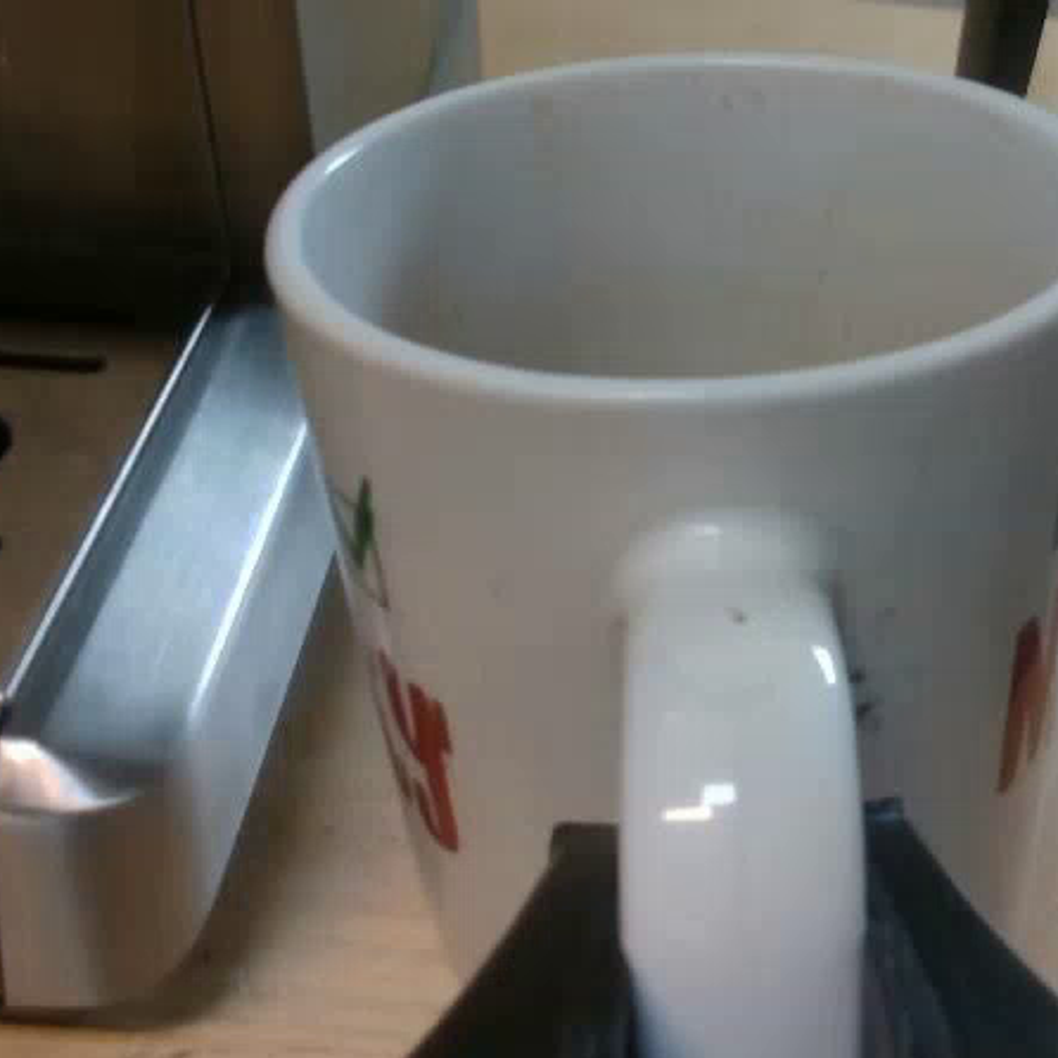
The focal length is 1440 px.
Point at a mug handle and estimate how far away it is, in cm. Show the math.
Position in the image: (743, 912)
Opposite edges: (621, 826), (859, 825)
Span in pixels = √((859 − 621)² + (826 − 825)²) = 238 px
Real span ≈ 1.6 cm
Depth = focal length × real span ÷ span in pixels = 1440 × 1.6 ÷ 238 = 9.7 cm
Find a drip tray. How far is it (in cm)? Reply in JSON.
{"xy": [138, 523], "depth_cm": 24.1}
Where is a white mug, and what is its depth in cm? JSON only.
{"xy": [700, 361], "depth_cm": 19.4}
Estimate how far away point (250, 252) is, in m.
0.29
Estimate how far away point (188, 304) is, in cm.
28.4
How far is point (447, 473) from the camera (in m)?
0.12
